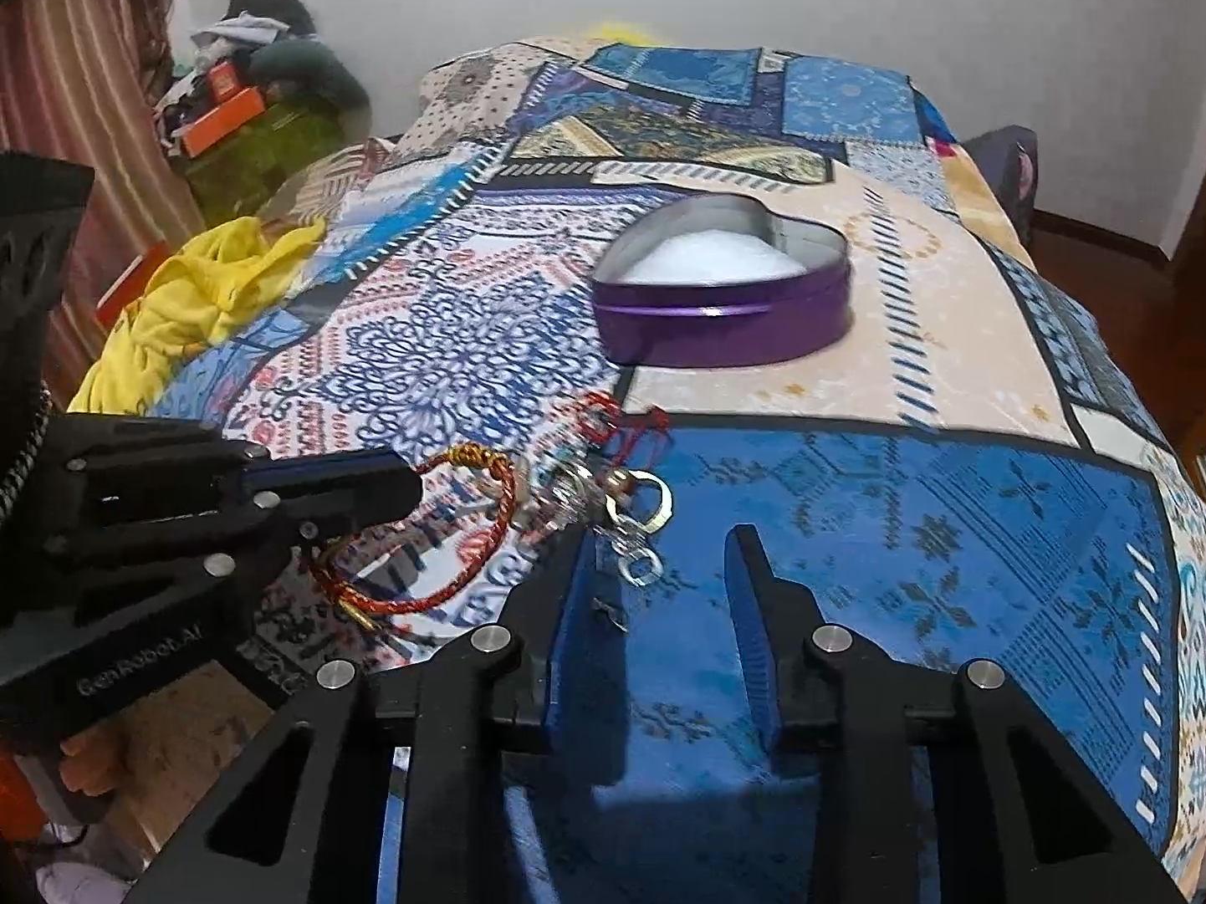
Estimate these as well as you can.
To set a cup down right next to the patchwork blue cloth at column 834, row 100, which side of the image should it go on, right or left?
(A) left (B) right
B
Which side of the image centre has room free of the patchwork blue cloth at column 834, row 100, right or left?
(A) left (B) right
A
